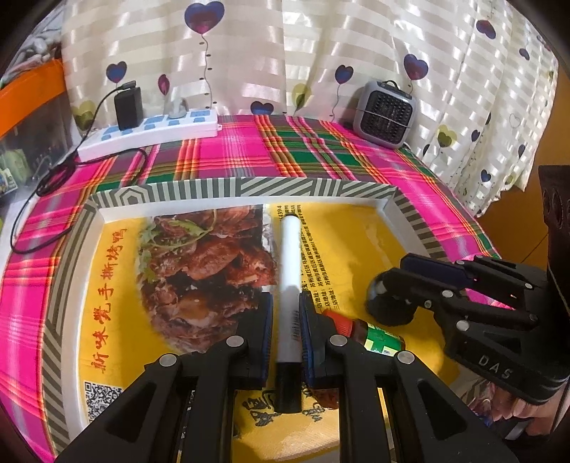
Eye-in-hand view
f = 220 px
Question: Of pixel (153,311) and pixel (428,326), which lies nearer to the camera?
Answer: Pixel (153,311), I think.

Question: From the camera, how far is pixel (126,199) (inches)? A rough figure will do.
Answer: 6 inches.

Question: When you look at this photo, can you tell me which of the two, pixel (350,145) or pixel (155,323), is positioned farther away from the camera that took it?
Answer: It would be pixel (350,145).

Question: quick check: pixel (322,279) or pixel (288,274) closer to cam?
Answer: Pixel (288,274) is nearer.

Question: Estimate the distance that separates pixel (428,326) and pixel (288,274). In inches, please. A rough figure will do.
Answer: Roughly 5 inches in a straight line.

